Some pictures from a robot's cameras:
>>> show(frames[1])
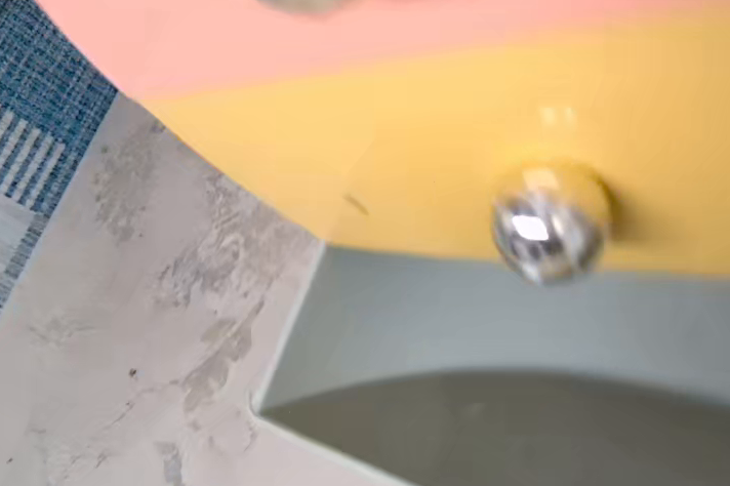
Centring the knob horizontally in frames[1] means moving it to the left.
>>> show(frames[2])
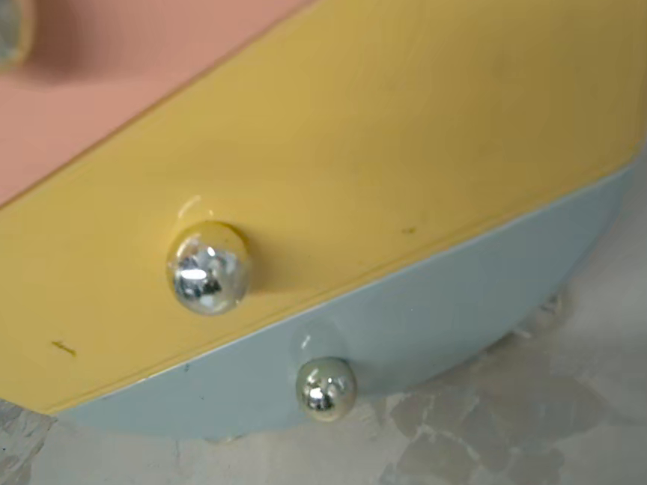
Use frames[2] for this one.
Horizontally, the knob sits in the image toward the left.
